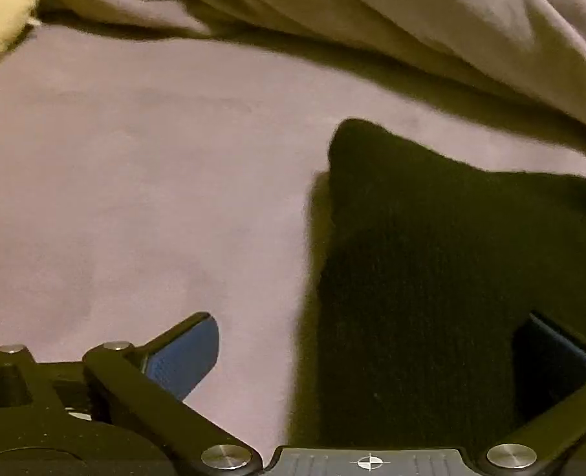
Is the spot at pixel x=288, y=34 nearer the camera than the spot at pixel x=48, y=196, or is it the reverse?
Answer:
Pretty sure it's the spot at pixel x=48, y=196.
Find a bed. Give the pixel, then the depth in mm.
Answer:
x=76, y=211, 270 millimeters
